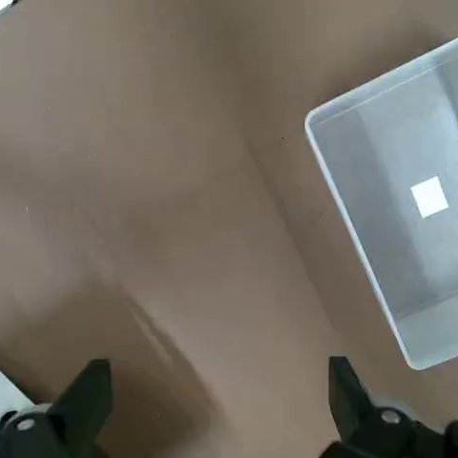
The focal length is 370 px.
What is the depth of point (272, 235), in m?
0.503
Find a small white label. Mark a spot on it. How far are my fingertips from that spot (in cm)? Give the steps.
Where the fingertips would meet: at (223, 360), depth ≈ 15.6 cm
Small white label: at (427, 193), depth ≈ 47.8 cm
Forward = object depth − fingertip depth = 47.8 − 15.6 = 32.2 cm
Right of the fingertips ≈ 24.8 cm
Down from the fingertips ≈ -10.3 cm
Total distance = √(forward² + right² + down²) = √(32.2² + 24.8² + (-10.3)²) = 41.9 cm
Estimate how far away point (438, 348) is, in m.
0.438
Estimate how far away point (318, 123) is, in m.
0.463
